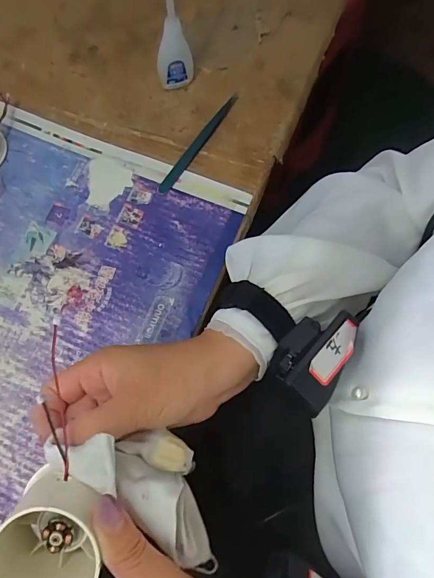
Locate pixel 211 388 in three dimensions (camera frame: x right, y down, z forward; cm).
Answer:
(-0.5, 6.3, 24.1)

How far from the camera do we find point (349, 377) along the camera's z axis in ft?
0.840

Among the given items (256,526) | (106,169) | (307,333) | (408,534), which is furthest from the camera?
(106,169)

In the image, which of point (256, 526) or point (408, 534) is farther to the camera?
point (256, 526)

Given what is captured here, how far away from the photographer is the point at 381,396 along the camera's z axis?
233mm

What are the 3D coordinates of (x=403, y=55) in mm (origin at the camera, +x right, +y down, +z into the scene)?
(489, -624, 1108)

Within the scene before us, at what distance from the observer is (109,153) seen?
0.375 metres

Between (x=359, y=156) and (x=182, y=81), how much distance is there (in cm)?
112.7

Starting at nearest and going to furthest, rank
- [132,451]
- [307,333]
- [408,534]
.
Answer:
[408,534], [132,451], [307,333]

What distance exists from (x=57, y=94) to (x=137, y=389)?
329mm

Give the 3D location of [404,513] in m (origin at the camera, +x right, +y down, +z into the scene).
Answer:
(0.093, 0.114, 0.201)

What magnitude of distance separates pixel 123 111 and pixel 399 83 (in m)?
1.087

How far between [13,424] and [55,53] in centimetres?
37.5

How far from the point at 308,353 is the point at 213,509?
7.12 inches

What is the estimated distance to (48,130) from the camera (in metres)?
0.378

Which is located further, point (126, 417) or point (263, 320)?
point (263, 320)

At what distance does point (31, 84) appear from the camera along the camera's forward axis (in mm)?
395

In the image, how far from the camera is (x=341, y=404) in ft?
0.824

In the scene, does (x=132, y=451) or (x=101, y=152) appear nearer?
(x=132, y=451)

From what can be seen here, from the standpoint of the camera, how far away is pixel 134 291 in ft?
1.111

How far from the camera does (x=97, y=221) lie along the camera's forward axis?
35.5 cm

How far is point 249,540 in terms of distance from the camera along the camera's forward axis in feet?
1.040

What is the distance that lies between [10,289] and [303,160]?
1.150m
